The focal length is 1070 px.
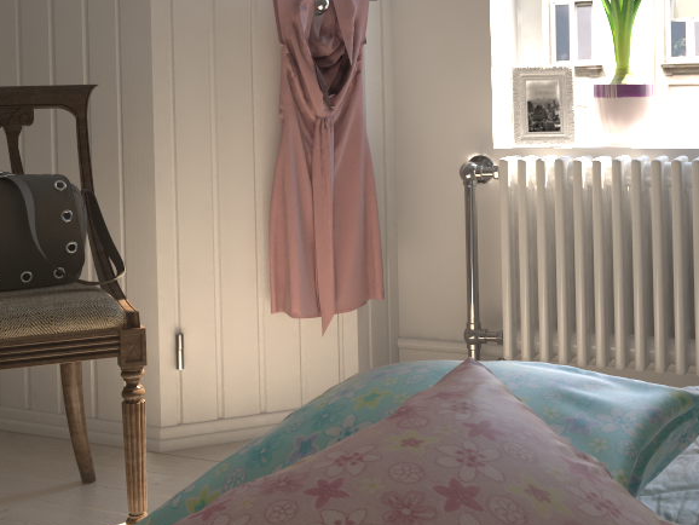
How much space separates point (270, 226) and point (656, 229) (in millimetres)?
938

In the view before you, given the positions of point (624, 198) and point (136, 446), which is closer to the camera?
point (136, 446)

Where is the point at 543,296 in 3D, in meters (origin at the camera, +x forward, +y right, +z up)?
(2.74, 0.49, -0.08)

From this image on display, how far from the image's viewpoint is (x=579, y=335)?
2.71 metres

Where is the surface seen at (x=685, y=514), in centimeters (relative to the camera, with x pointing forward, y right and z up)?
(91, 27, -20)

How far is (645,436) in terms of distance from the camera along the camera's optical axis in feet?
2.68

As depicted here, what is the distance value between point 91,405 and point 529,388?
209 cm

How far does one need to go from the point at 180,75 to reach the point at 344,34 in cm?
43

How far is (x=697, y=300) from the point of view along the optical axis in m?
2.58

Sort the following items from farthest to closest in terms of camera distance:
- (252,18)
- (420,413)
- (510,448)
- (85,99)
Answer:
(252,18) → (85,99) → (420,413) → (510,448)

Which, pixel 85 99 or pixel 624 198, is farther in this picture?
pixel 624 198

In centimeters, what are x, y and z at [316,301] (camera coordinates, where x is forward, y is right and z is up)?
(272, -8, -10)

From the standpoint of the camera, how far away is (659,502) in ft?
3.12

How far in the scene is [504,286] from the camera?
2.77 metres

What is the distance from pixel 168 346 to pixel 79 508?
459mm

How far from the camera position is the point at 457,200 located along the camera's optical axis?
2.96 m

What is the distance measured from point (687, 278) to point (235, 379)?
3.76 ft

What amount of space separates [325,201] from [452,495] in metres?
2.14

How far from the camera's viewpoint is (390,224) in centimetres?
301

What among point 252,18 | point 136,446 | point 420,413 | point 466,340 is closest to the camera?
point 420,413

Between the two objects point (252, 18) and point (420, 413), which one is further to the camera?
point (252, 18)

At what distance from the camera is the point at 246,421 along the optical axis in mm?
2754

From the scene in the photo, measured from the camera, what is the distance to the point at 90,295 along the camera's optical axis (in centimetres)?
210
